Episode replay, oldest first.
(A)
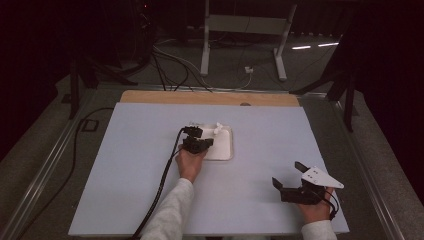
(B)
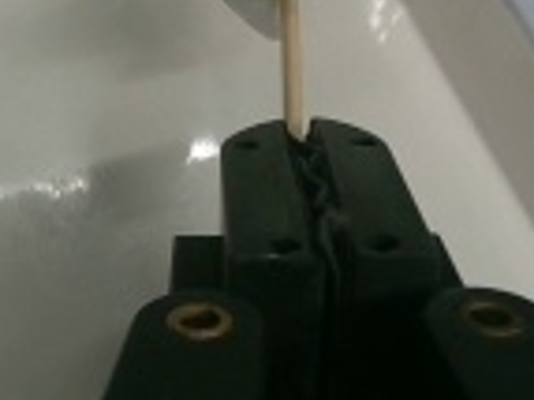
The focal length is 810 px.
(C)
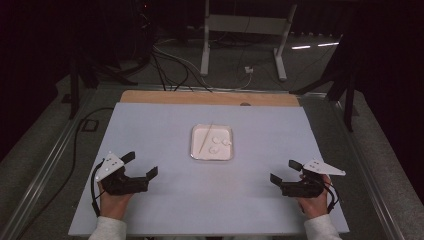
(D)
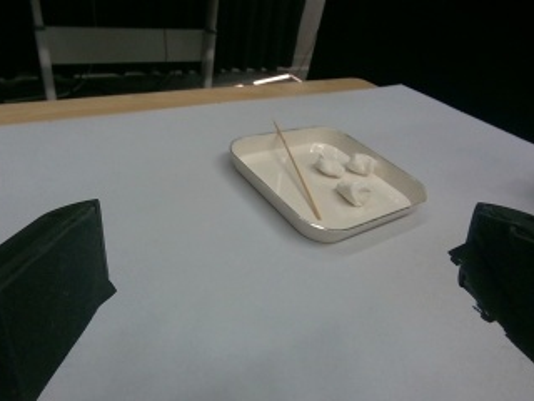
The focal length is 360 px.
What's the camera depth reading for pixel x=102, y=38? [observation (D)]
Approximately 150.7 cm.
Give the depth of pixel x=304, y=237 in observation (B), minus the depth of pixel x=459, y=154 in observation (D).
-38.7 cm.
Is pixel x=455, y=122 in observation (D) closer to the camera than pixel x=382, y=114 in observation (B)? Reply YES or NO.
NO.
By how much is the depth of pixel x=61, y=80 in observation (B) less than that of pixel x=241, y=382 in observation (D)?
5.5 cm.
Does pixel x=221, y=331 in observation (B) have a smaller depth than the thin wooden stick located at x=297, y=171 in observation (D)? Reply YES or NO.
YES.
